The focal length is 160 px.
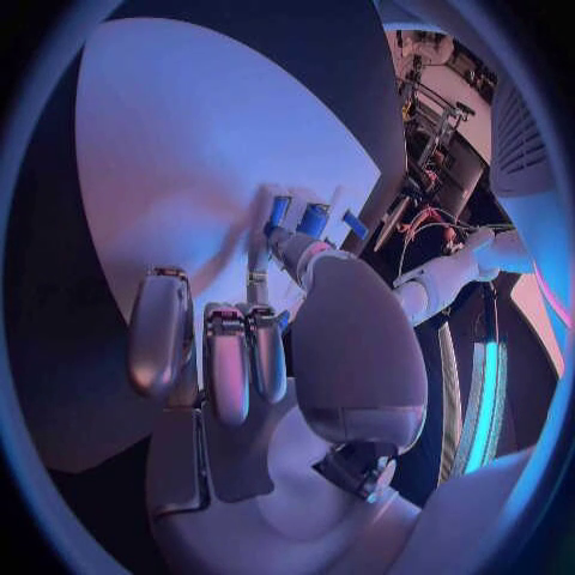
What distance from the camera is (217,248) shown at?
11.9 centimetres

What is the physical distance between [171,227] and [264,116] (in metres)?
0.08

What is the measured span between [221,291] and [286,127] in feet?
0.42

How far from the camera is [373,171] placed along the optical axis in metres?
0.24

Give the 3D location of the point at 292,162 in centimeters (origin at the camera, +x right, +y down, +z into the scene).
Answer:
(0.7, -8.1, 11.6)

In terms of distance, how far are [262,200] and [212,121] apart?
0.07 metres

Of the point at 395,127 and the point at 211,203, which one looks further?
the point at 395,127

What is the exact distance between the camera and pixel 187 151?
63 mm

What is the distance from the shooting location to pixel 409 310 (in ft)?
1.00

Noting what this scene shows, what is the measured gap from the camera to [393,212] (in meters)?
1.36

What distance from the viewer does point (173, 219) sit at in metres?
0.08

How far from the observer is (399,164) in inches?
13.26

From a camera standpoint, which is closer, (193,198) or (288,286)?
(193,198)

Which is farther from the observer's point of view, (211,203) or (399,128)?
(399,128)

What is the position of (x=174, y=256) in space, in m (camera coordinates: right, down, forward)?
(-0.075, -0.016, 0.094)

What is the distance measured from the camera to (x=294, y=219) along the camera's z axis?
15.0 centimetres

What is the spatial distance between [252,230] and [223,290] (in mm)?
58

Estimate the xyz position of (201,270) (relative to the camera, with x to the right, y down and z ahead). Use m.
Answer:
(-0.066, -0.010, 0.120)

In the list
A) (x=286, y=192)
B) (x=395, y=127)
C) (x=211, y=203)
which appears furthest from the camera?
(x=395, y=127)

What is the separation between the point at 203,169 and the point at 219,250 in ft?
0.19

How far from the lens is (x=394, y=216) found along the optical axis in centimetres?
135.6

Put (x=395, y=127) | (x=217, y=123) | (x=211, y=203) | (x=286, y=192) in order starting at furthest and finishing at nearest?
(x=395, y=127) > (x=286, y=192) > (x=211, y=203) > (x=217, y=123)

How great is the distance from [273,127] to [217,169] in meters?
0.04
